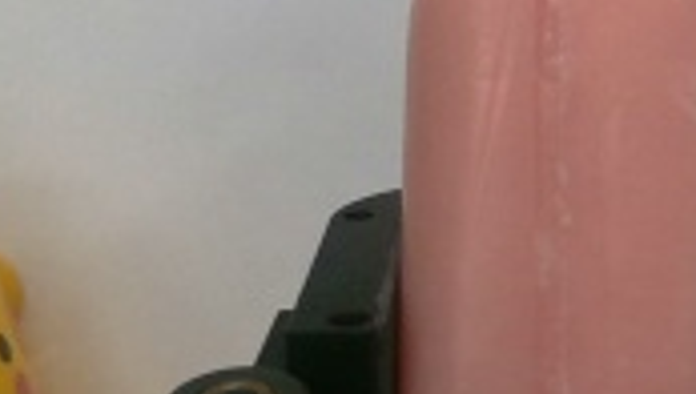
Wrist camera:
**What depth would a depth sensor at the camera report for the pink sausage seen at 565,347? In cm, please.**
7.6

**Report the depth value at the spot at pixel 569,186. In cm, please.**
8.0

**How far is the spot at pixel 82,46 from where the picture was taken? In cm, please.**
25.3

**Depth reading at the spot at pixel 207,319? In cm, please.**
21.3

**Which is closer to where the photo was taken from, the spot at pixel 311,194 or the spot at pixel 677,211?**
spot at pixel 677,211

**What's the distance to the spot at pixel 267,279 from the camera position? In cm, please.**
21.5

